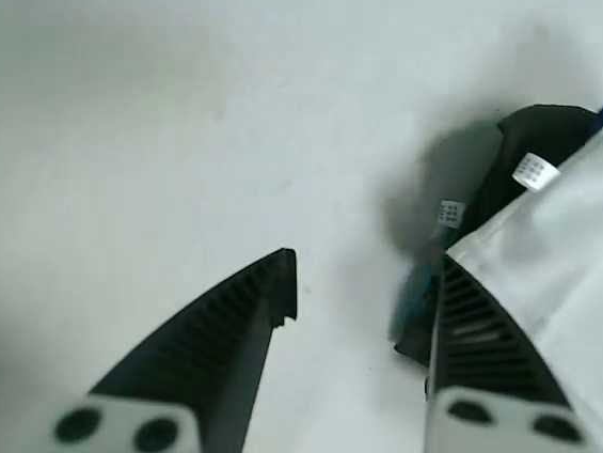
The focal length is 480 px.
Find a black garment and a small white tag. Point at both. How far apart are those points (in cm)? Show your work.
Black garment: at (548, 131), depth: about 24.5 cm
Small white tag: at (536, 172), depth: about 21.7 cm
Difference in the image plane: about 2.9 cm
Depth difference = 24.5 - 21.7 = 2.8 cm
Straight-line distance = sqrt(difference in the image plane^2 + depth difference^2) = sqrt(2.9^2 + 2.8^2) = 4.0 cm
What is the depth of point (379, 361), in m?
0.259
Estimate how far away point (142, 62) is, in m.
0.227
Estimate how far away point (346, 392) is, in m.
0.254
